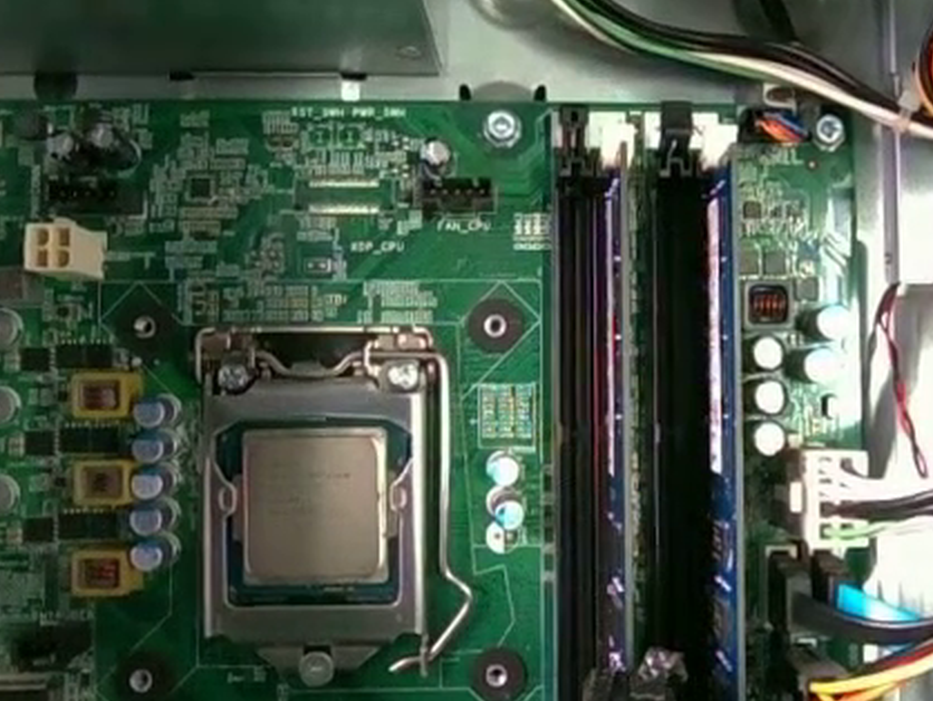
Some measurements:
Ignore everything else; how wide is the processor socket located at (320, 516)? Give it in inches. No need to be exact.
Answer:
1 inch.
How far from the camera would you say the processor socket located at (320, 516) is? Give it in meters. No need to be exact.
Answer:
0.18 meters.
